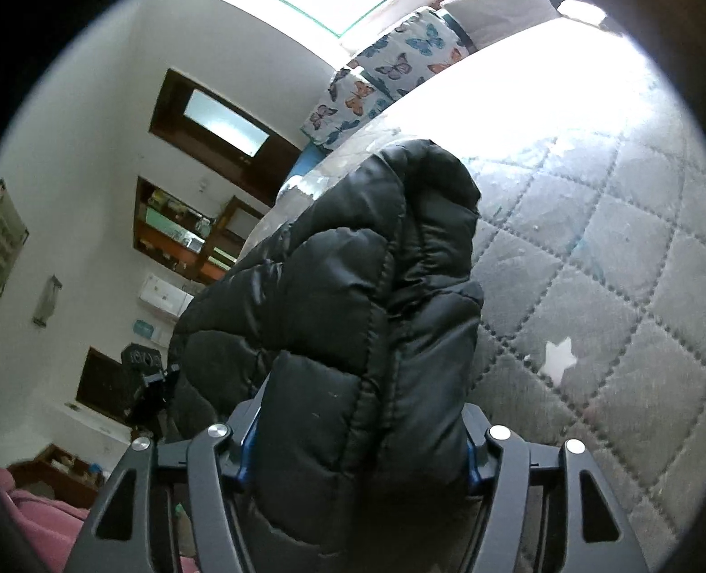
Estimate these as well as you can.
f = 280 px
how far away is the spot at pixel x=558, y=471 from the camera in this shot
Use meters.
~0.053 m.
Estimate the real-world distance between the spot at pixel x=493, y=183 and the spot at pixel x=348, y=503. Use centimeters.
~21.5 cm.
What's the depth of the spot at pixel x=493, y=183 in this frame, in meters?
~0.182 m.
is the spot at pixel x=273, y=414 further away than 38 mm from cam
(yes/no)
Yes.
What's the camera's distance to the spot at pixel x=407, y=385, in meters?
~0.085 m.
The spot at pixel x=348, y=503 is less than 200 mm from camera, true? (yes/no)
Yes.
